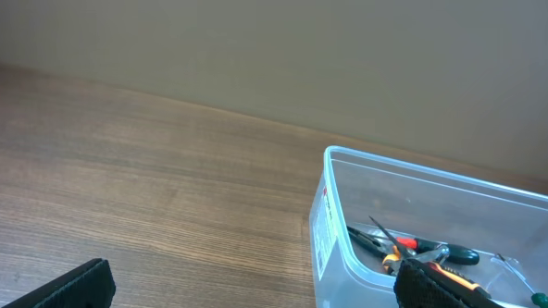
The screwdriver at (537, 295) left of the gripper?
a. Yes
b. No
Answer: b.
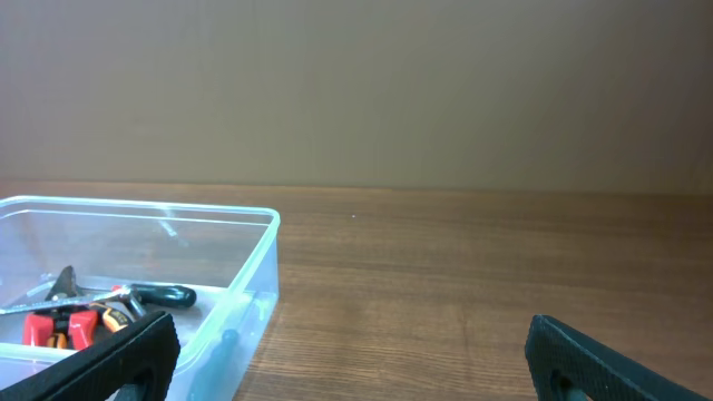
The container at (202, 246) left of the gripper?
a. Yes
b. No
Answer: a.
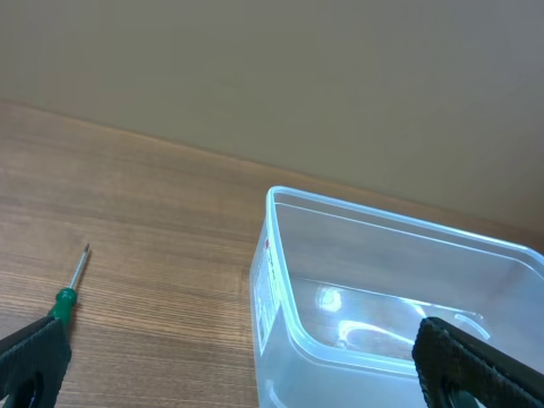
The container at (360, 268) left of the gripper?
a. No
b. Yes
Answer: a.
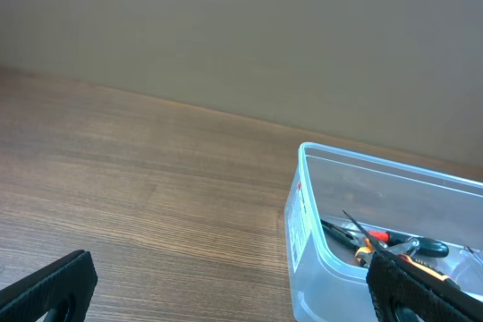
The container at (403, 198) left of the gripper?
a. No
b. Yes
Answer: a.
